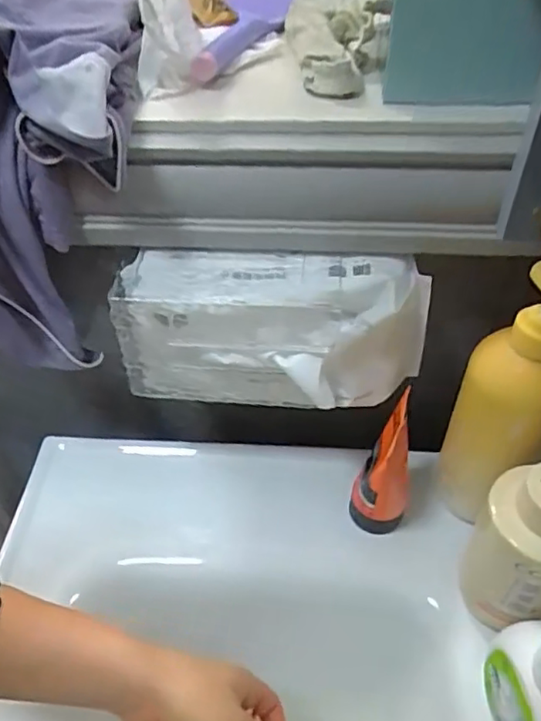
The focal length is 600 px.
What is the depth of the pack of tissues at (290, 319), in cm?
47.8
